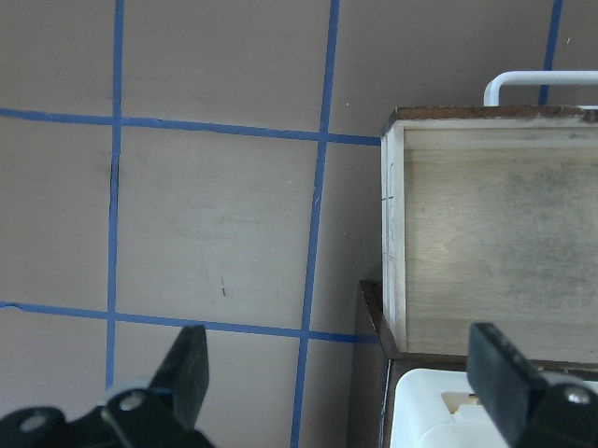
Prompt: How far is the spot at pixel (437, 172) from me, looking through this camera? A rough figure will do. Write numbers in words.
Response: Thirty-nine centimetres

Prompt: How far is the spot at pixel (18, 174) from me, looking through this camera? A rough figure will do. Write numbers in words.
Response: Fifty-two centimetres

Prompt: How far is the spot at pixel (328, 86) from me, looking through this camera? A rough figure will do. Write numbers in words.
Response: Forty-nine centimetres

Prompt: How far is the spot at pixel (566, 92) from me, looking through this camera? A rough figure will do. Write numbers in words.
Response: Forty-eight centimetres

Prompt: How far is the spot at pixel (92, 60) from me, looking through this camera? A rough figure will do. Write numbers in words.
Response: Fifty centimetres

Prompt: How far is the spot at pixel (526, 164) from me, looking through this camera? A rough figure will do. Write numbers in words.
Response: Thirty-nine centimetres

Prompt: What's the straight distance from the spot at pixel (526, 164) over to the spot at pixel (18, 174)? A rough figure will do. Write numbers in words.
Response: Fifty-five centimetres

